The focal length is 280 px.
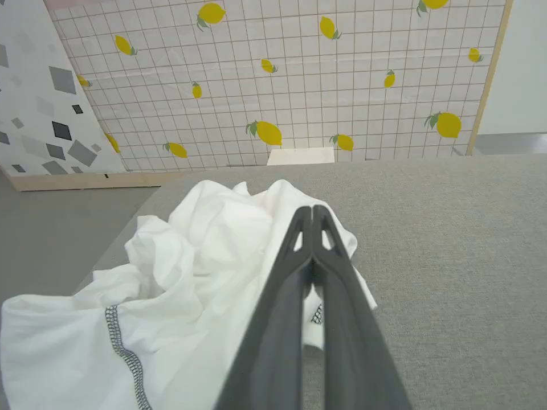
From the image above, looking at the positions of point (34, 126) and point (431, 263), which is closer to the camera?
point (431, 263)

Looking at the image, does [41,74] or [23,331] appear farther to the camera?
[41,74]

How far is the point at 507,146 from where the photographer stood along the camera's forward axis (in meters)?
1.036

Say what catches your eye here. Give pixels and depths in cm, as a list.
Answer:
- garment (182, 284): 19.1 cm

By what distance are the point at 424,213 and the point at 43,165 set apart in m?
1.379

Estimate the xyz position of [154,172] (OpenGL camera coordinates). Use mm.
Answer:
(-456, 125, -1113)

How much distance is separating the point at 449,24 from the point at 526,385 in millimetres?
843

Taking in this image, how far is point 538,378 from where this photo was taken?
16.9 centimetres

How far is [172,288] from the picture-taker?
0.621 ft

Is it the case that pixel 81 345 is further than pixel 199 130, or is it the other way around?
pixel 199 130

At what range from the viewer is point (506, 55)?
2.754ft

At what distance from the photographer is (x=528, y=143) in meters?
1.015

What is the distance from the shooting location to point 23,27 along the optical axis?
2.684ft

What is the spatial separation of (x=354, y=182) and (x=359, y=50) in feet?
1.827

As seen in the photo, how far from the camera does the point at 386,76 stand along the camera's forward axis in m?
0.777

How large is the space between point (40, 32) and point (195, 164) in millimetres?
577

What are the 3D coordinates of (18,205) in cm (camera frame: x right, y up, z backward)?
(-104.3, -0.3, -120.3)

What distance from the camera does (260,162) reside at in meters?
1.018
